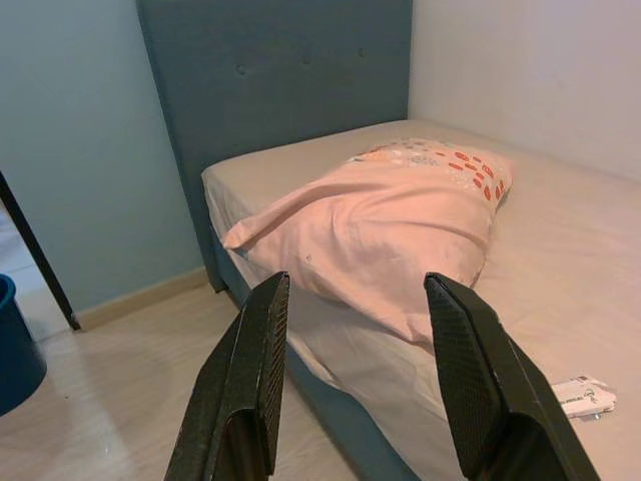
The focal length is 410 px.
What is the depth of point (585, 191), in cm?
92.3
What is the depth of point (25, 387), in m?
1.013
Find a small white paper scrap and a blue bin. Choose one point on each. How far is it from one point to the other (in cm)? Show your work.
Small white paper scrap: at (581, 394), depth ≈ 45.6 cm
Blue bin: at (15, 345), depth ≈ 97.4 cm
Gap across the image ≈ 103.4 cm
Depth gap = 97.4 − 45.6 = 51.8 cm
Distance = √(gap across the image² + depth gap²) = √(103.4² + 51.8²) = 115.6 cm
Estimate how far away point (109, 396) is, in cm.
101.9
